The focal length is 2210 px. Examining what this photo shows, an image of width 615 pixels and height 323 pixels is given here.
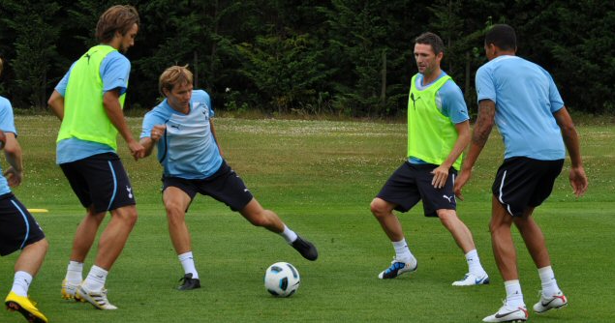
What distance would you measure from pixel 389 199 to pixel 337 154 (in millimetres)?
38847

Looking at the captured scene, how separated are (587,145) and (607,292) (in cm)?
4617

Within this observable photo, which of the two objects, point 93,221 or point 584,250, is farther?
point 584,250

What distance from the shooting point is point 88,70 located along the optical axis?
1588 centimetres

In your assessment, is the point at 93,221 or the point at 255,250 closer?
the point at 93,221

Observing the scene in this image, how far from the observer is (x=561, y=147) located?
605 inches

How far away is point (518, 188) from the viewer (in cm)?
1510

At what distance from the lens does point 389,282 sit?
18.5m

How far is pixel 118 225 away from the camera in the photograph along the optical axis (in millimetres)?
15992

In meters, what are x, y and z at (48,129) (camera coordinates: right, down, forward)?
(-8.46, -1.06, 72.25)

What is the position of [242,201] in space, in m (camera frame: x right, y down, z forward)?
(-0.55, 0.34, 18.87)

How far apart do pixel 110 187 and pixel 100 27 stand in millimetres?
1202

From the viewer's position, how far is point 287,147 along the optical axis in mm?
61250

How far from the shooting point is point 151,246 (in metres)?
23.4

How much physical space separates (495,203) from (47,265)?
6.31m

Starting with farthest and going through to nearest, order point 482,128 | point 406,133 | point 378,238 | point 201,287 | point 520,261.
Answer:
point 406,133 > point 378,238 > point 520,261 > point 201,287 > point 482,128

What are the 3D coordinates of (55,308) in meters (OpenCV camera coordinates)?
(-1.81, 1.06, 15.91)

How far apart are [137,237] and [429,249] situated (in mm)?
3754

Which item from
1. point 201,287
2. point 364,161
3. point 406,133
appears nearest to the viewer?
point 201,287

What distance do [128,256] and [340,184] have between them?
23614mm

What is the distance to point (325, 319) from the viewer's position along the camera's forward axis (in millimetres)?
14937

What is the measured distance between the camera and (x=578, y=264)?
20531 mm

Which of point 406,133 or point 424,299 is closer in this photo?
point 424,299
